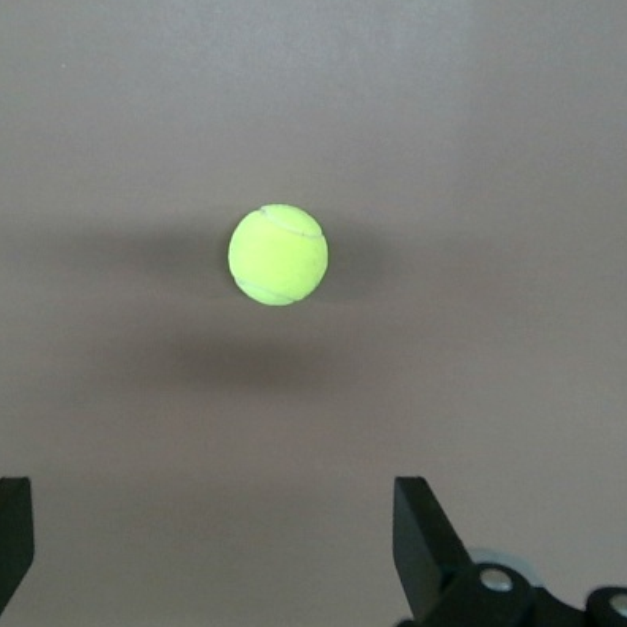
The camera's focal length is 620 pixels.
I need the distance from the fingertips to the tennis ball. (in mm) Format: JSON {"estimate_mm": 236}
